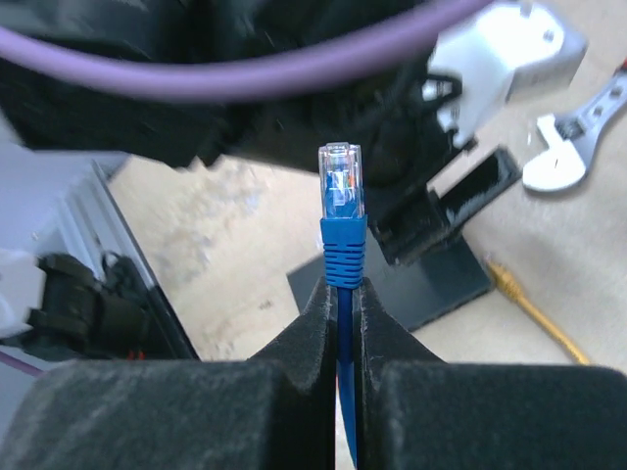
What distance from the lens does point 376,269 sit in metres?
0.364

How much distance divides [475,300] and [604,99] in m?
0.198

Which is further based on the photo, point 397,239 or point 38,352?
point 38,352

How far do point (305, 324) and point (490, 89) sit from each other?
0.545 ft

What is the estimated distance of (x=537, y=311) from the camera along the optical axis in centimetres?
30.8

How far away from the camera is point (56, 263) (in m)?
0.390

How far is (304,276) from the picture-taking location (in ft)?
1.298

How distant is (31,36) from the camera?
5.22 inches

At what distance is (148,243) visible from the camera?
1.826 ft

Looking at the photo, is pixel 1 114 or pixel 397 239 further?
pixel 397 239

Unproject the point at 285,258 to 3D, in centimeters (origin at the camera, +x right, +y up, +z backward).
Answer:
(-2.8, -2.5, -44.5)

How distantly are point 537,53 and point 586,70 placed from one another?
0.225 m

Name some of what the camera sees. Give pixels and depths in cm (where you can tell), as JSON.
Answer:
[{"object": "blue cable", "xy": [345, 372]}, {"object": "plug", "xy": [339, 180], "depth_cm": 12.4}, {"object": "red-handled wrench", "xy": [604, 93], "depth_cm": 33.2}]

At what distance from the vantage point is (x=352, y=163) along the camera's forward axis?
0.125 meters

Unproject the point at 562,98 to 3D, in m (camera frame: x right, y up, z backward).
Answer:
(0.222, 0.122, -0.360)

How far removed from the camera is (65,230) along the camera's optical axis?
2.108 feet

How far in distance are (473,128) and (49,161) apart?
24.49 inches
